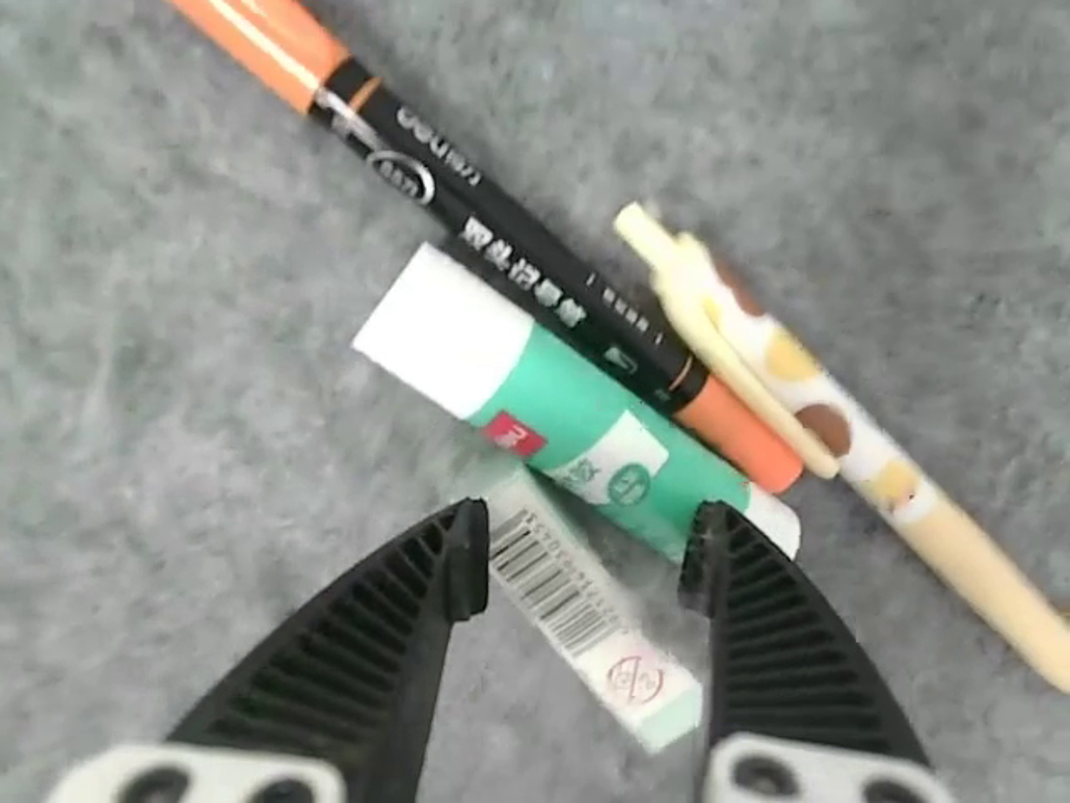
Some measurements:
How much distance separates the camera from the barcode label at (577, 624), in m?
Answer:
Roughly 0.130m from the viewpoint.
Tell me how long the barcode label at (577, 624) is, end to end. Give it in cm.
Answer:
It's about 2.7cm long.
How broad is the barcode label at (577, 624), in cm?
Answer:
My estimate is 1.2cm.
